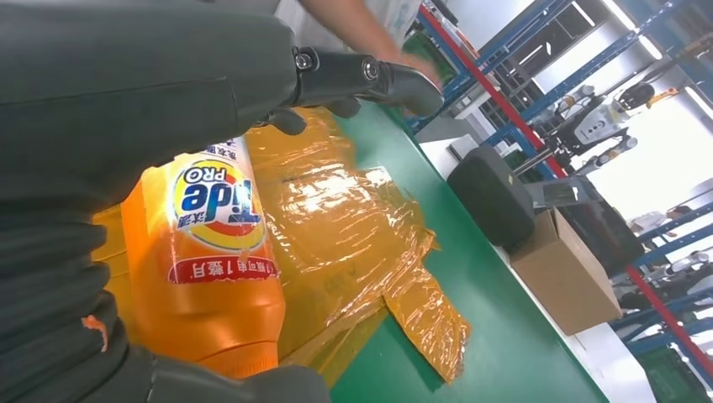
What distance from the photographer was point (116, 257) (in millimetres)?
228

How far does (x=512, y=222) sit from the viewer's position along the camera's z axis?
2.593 feet
